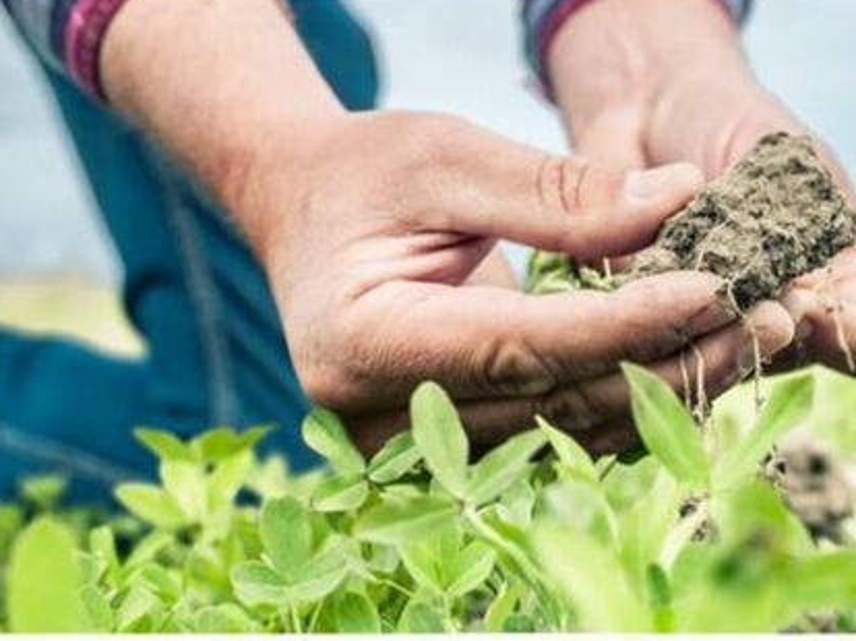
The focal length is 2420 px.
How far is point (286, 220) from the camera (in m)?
0.734
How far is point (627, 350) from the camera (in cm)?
62.7
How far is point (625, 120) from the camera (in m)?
0.897
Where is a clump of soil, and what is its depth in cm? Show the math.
Location: (757, 222)
Opposite edges: (629, 278), (838, 187)
Size in pixels = sqrt((838 - 629)^2 + (278 - 187)^2) = 228 px
Actual size ≈ 6.0 cm
Depth = focal length * actual size / size in pixels = 2420 * 6.0 / 228 = 63.7 cm
